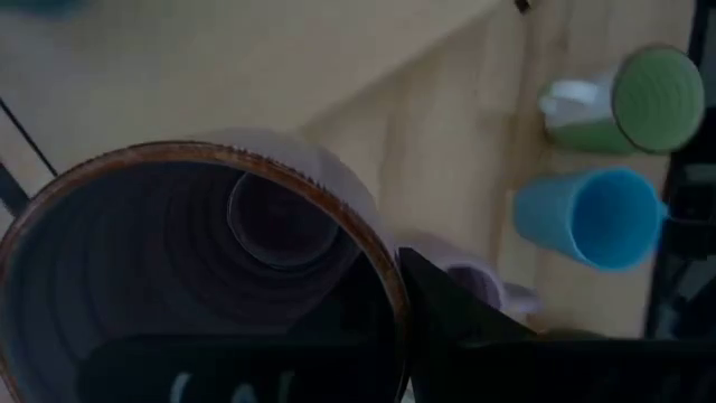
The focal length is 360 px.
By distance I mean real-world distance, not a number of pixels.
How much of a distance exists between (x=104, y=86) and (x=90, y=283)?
0.141 m

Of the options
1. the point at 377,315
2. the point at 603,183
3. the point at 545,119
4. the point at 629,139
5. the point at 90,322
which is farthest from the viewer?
the point at 545,119

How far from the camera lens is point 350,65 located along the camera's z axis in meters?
0.214

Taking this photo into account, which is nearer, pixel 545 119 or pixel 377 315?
pixel 377 315

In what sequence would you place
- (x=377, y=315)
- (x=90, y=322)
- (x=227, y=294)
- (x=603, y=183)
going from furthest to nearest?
(x=603, y=183) → (x=227, y=294) → (x=90, y=322) → (x=377, y=315)

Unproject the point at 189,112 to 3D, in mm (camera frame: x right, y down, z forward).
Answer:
(-96, -52, 202)

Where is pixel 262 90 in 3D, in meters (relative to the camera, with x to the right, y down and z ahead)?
(-0.057, -0.066, 0.208)

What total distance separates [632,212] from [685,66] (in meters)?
0.128

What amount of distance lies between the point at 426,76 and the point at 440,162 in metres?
0.089

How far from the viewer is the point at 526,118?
0.388m

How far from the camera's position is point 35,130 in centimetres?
18.9

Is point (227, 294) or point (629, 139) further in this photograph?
point (629, 139)

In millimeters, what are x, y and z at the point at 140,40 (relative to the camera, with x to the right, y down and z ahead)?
(-121, -90, 197)

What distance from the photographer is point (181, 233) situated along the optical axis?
0.133 m

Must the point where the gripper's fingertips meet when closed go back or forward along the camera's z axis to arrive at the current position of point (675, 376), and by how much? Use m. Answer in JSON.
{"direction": "back", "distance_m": 0.074}

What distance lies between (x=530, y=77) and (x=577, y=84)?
0.291ft

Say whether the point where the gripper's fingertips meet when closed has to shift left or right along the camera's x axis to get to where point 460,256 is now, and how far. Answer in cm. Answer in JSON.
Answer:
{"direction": "right", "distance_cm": 6.8}

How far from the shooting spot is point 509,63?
382 millimetres

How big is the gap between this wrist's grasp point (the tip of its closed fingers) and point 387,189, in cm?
26.1

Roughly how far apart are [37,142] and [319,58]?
158 mm

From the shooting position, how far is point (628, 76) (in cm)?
29.3

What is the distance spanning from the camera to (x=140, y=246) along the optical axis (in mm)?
118

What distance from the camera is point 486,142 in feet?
1.254

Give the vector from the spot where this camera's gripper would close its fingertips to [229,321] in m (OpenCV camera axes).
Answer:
(-0.058, 0.024, 0.024)

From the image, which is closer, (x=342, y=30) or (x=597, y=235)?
(x=342, y=30)

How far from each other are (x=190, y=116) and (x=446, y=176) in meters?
0.256

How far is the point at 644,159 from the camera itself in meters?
0.413
